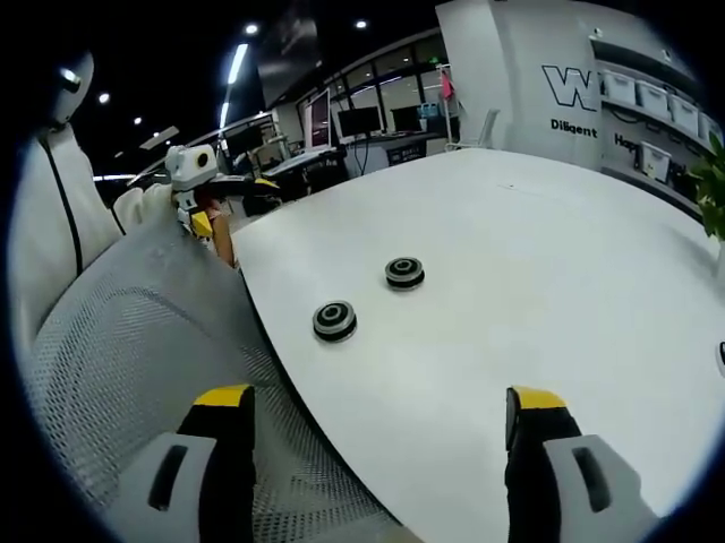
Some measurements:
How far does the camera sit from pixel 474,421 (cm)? roughly 13.4 centimetres
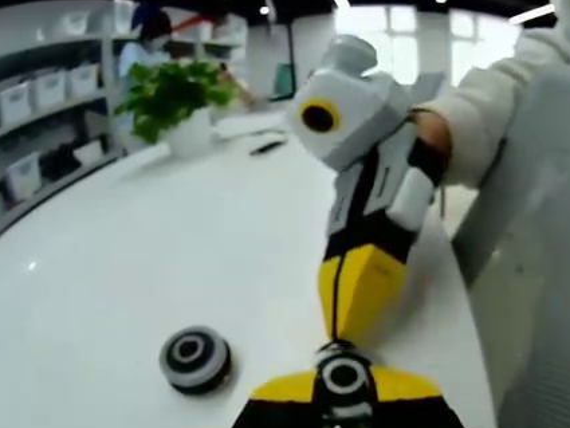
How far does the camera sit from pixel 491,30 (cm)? roughly 325.4 centimetres
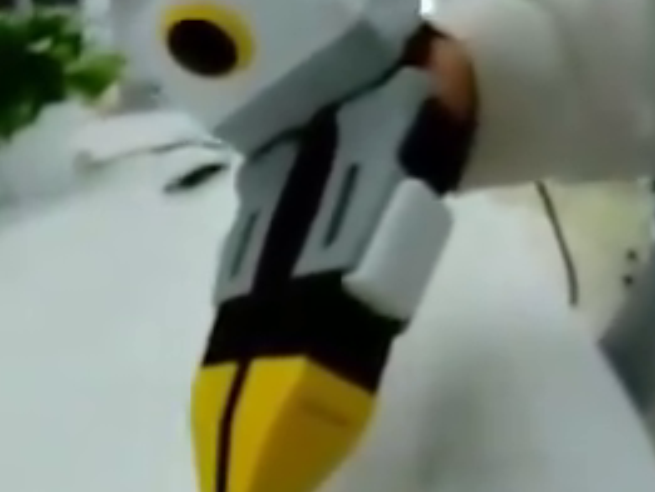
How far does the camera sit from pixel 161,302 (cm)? roughly 32.6 centimetres
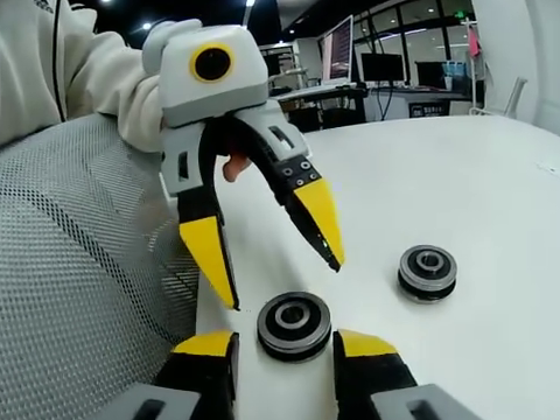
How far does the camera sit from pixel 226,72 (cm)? roughly 13.9 centimetres
